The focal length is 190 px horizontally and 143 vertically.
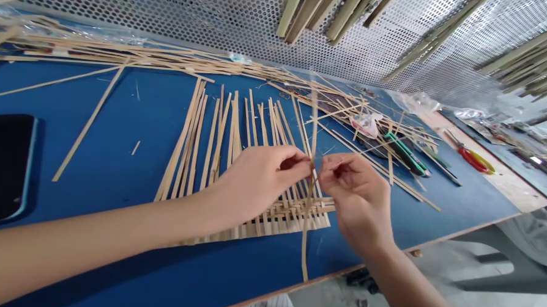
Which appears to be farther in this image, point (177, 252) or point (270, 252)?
point (270, 252)

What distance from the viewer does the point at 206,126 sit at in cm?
30.8

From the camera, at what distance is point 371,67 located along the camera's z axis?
59.9 cm

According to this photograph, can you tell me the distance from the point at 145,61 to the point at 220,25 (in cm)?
20.7

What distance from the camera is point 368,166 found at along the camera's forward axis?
19.5 centimetres

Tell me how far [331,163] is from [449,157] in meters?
0.578

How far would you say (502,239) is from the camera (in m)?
1.237

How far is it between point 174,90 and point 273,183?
300 mm

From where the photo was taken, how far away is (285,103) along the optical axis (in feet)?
1.361

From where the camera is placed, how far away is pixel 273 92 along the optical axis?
0.432m

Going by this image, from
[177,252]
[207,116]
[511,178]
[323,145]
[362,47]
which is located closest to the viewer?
[177,252]

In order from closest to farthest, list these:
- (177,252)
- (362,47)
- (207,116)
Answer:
1. (177,252)
2. (207,116)
3. (362,47)

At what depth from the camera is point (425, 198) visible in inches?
15.37

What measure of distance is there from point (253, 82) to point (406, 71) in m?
0.608

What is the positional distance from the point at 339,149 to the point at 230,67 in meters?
0.354

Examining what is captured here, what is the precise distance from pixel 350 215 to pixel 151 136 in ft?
0.877

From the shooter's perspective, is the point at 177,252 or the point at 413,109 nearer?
the point at 177,252

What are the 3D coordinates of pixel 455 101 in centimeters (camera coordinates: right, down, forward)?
(112.4, -42.9, 110.2)

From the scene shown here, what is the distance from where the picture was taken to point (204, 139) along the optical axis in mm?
291

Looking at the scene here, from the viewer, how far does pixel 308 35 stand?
44.5 centimetres

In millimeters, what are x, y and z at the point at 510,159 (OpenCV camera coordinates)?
(993, 28, 787)

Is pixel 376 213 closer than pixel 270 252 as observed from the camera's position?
Yes

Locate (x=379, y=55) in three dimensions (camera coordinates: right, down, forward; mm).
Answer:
(344, -422, 554)
